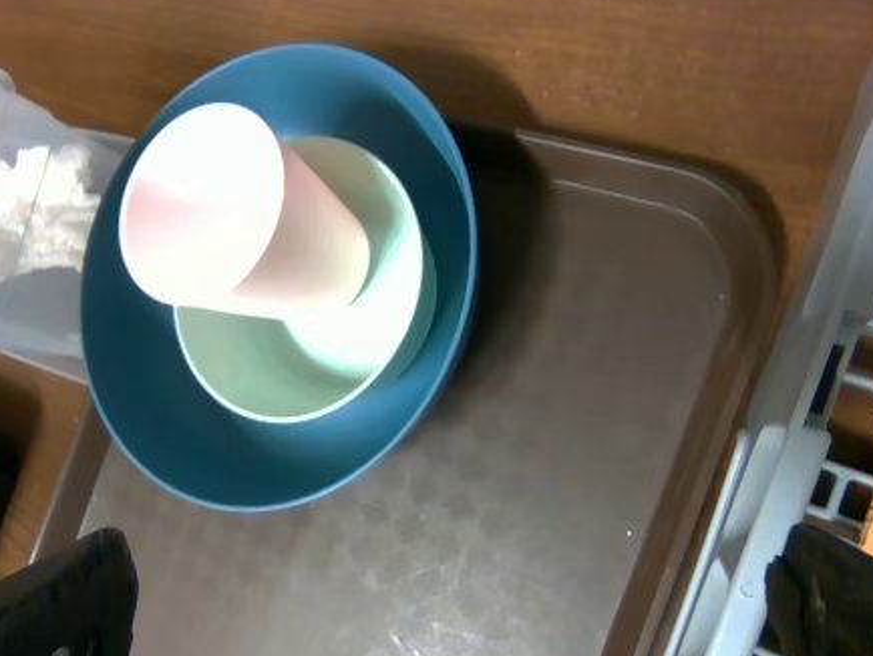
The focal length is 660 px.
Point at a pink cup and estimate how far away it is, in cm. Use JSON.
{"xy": [240, 236], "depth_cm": 22.8}
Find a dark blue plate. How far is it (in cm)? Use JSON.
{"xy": [240, 465], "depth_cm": 29.3}
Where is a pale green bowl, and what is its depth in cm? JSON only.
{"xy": [284, 371], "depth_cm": 30.1}
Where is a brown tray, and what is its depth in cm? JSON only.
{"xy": [459, 588], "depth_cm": 27.3}
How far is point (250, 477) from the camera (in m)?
0.28
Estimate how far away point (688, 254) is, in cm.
25.9
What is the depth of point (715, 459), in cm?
23.9
